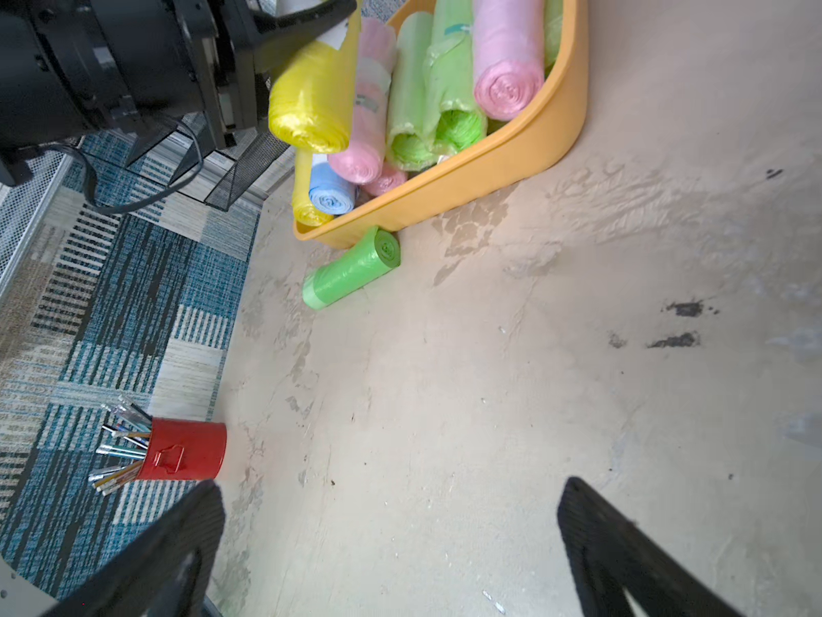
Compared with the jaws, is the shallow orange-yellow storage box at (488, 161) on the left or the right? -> right
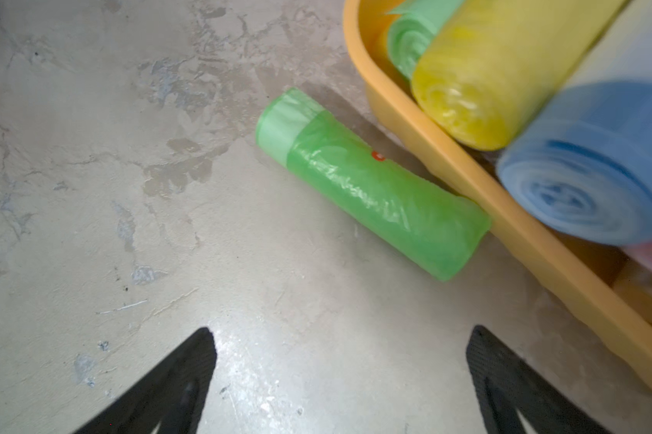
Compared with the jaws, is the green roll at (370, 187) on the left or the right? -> right
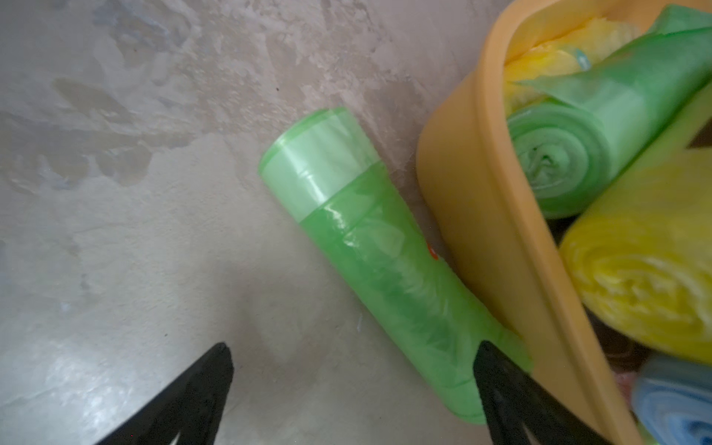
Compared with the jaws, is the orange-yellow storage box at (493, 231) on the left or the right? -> right
